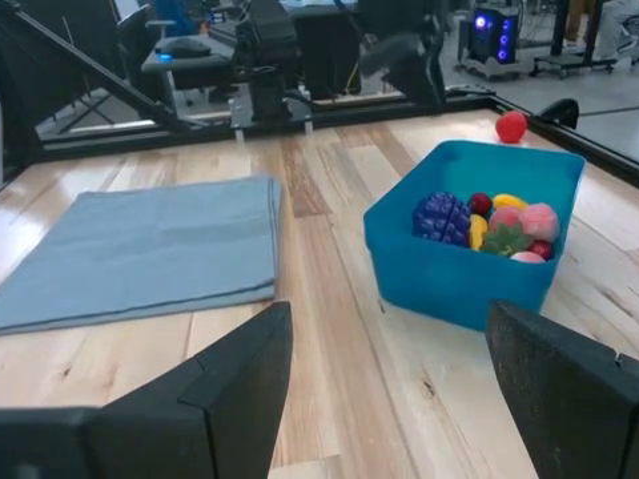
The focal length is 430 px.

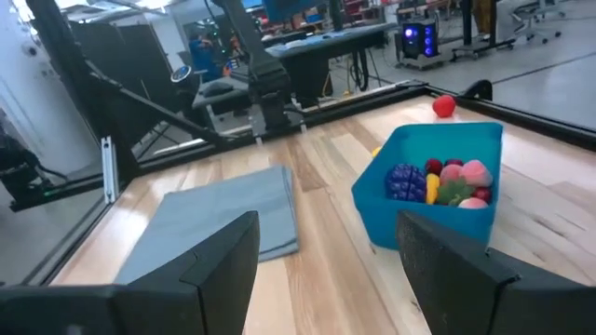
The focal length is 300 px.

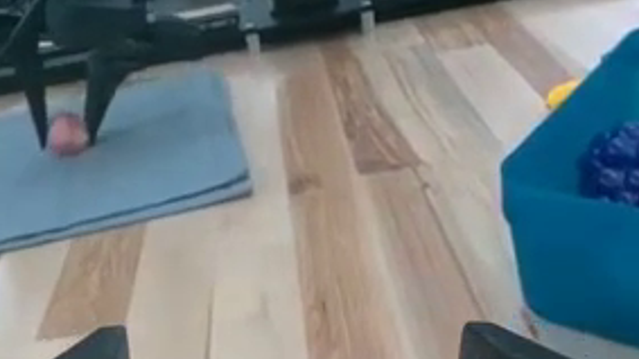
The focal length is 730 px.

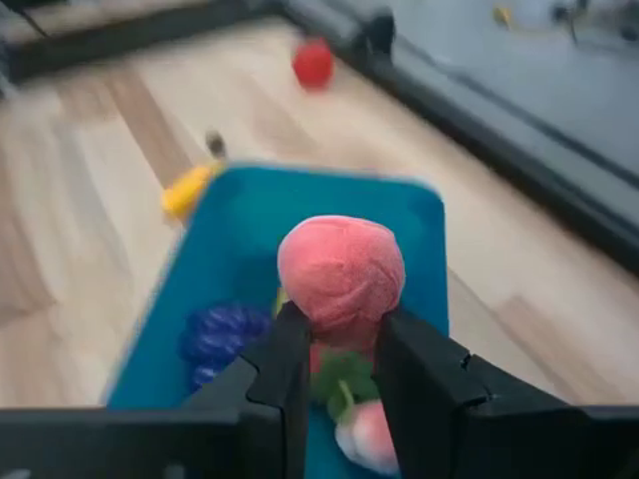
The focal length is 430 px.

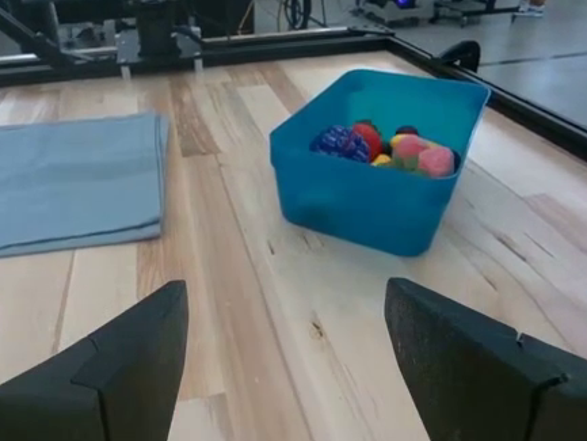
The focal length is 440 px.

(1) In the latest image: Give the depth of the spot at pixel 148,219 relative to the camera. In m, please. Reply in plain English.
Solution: From the lens, the spot at pixel 148,219 is about 0.329 m away.
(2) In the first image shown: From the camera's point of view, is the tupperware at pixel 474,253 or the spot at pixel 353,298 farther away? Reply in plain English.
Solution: Comparing how far the spot at pixel 353,298 and the tupperware at pixel 474,253 are from the camera, the farther is the spot at pixel 353,298.
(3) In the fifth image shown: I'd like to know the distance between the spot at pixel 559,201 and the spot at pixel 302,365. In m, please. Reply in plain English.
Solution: Going straight from the spot at pixel 559,201 to the spot at pixel 302,365 covers 0.268 m.
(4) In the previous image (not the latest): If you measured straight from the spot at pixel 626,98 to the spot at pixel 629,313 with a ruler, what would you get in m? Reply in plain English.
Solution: The real-world distance between the spot at pixel 626,98 and the spot at pixel 629,313 is approximately 2.234 m.
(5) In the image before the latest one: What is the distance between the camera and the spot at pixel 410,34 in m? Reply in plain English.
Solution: The image puts the spot at pixel 410,34 at a depth of 2.451 m.
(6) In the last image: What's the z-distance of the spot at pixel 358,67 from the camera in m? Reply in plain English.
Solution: The spot at pixel 358,67 appears at a camera distance of 0.668 m.
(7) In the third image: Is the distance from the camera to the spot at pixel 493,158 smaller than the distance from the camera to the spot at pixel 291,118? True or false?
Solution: True.
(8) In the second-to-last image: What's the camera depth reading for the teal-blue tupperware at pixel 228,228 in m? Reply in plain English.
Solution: The estimated depth of the teal-blue tupperware at pixel 228,228 from the camera is 0.256 m.
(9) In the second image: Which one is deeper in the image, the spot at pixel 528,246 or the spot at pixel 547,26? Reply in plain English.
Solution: Out of the spot at pixel 547,26 and the spot at pixel 528,246, the one further from the camera is the spot at pixel 547,26.
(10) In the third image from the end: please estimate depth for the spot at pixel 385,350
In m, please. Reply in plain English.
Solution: From the lens, the spot at pixel 385,350 is about 0.314 m away.
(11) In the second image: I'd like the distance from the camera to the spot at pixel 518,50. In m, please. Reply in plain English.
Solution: The spot at pixel 518,50 sits 3.950 m from the camera.
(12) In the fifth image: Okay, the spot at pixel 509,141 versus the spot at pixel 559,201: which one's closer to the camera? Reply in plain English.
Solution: For the spot at pixel 509,141 versus the spot at pixel 559,201, closer to the camera is the spot at pixel 559,201.
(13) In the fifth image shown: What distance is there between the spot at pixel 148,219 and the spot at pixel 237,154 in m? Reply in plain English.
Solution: Between the spot at pixel 148,219 and the spot at pixel 237,154, the distance is 0.133 m.
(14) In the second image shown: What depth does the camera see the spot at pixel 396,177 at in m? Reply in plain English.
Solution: The spot at pixel 396,177 is at a depth of 0.352 m.
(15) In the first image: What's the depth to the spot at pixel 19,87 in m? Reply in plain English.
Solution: Judging by eye, the spot at pixel 19,87 is 0.613 m from the camera.
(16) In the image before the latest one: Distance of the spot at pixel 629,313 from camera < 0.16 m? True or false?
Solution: False.
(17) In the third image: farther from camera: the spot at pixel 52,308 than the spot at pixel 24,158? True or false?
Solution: False.
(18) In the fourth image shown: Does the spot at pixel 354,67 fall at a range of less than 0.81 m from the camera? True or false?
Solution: True.
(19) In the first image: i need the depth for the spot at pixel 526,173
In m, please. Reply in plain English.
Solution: The estimated depth of the spot at pixel 526,173 from the camera is 0.382 m.
